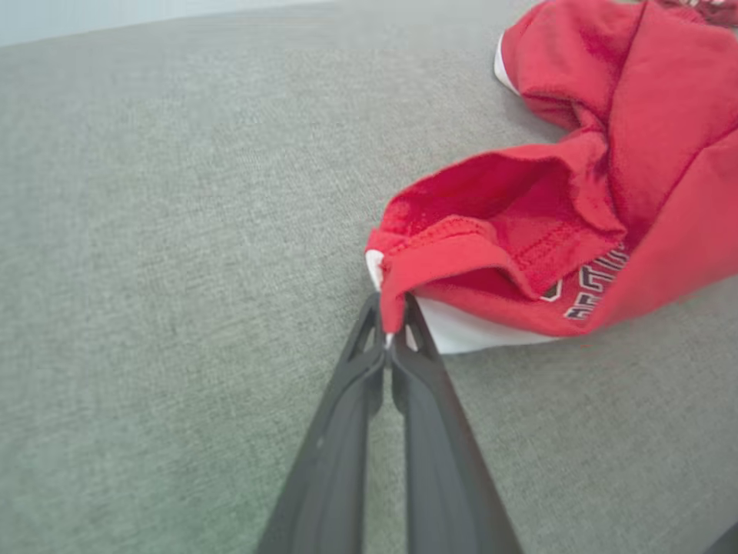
range to point (340,335)	0.14 metres
range to point (380,450)	0.12 metres
range to point (7,272)	0.14 metres
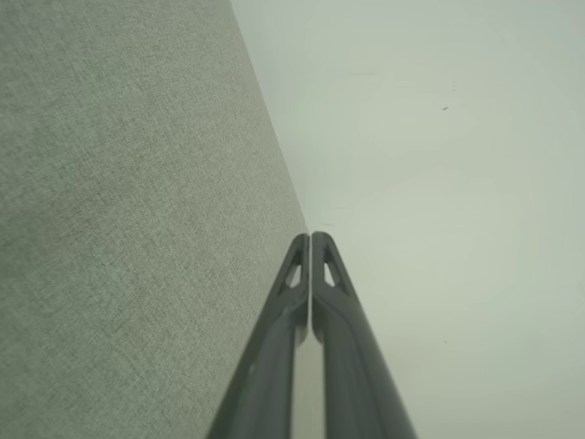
range to point (105,320)	0.17 metres
range to point (67,263)	0.16 metres
range to point (141,433)	0.17 metres
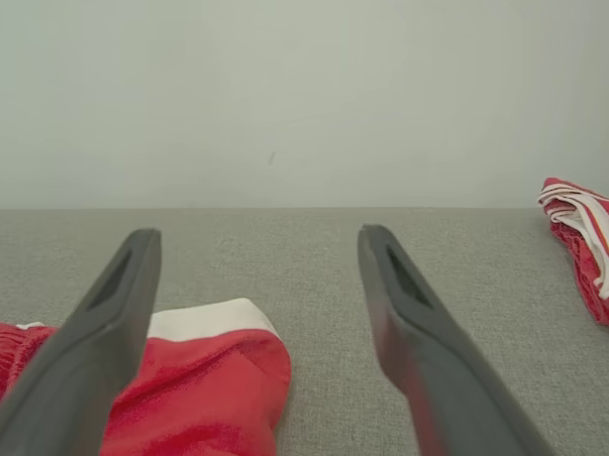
range to point (159,35)	0.60 metres
range to point (298,187)	0.66 metres
range to point (383,63)	0.58 metres
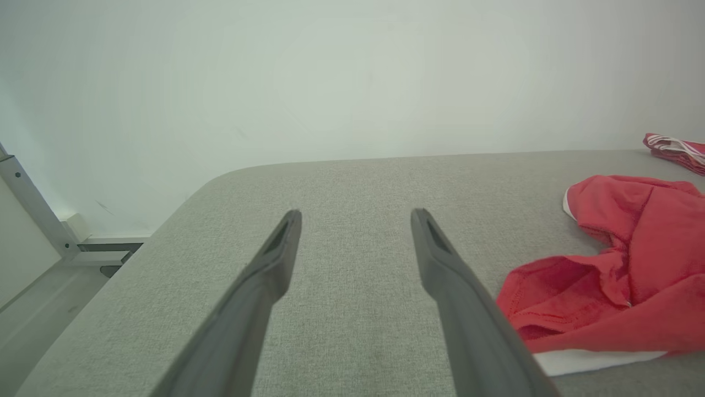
range to point (524,117)	0.66 metres
range to point (504,328)	0.06 metres
range to point (428,255)	0.09 metres
